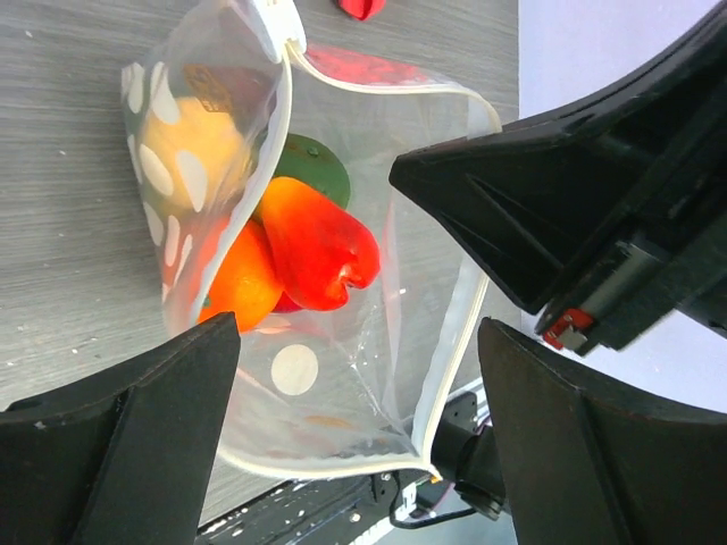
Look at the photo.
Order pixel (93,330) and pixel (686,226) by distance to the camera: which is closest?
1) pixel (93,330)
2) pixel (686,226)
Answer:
2) pixel (686,226)
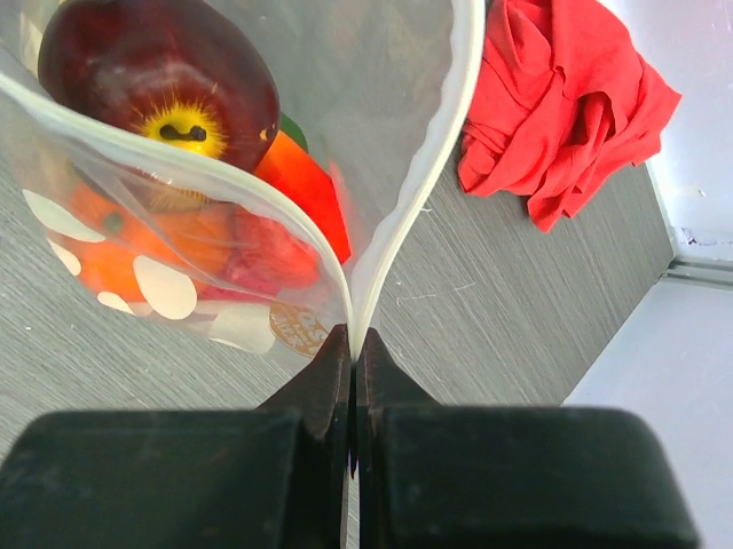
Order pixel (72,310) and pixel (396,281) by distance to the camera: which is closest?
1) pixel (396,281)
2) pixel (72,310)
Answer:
2) pixel (72,310)
